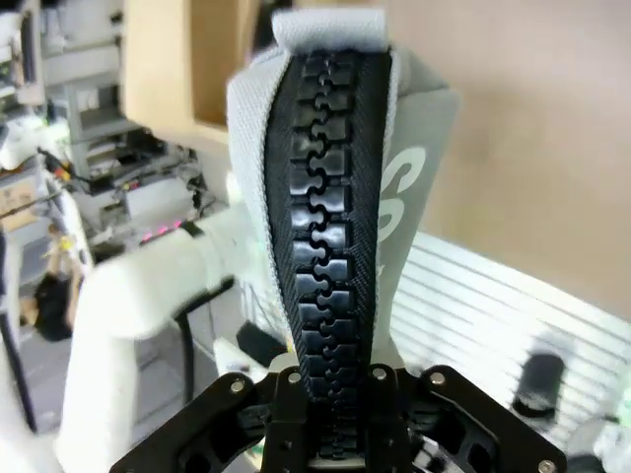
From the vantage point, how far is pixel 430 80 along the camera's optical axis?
3.73 inches

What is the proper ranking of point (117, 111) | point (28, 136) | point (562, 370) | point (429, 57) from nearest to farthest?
point (429, 57) < point (562, 370) < point (28, 136) < point (117, 111)

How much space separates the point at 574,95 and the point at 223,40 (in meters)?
0.388

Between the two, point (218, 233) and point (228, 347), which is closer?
point (218, 233)

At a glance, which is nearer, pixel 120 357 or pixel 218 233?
pixel 120 357

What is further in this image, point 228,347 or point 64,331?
point 64,331

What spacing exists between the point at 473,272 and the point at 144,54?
0.567 meters

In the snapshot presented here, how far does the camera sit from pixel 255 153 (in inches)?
2.99

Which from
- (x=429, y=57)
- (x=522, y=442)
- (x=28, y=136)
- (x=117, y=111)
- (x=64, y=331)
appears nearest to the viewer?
(x=522, y=442)

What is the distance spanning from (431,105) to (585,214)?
0.830ft

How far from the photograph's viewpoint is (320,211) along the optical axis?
0.072 meters

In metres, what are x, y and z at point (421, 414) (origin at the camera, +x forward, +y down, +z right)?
(0.099, 0.053, 0.032)

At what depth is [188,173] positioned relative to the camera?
2.296m

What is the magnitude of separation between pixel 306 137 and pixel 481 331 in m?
0.550

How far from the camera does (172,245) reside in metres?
0.532

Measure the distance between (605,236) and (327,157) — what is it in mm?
307

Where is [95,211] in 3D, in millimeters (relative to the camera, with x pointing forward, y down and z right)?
(1998, -206, -1414)

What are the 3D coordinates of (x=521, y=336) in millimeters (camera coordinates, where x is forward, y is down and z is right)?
(476, 143, 314)

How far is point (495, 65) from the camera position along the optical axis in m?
0.253

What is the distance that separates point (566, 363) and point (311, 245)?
0.556m

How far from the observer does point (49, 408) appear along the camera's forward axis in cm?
256.9

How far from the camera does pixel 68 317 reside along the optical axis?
7.175ft

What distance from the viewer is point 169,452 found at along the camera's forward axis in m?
0.079
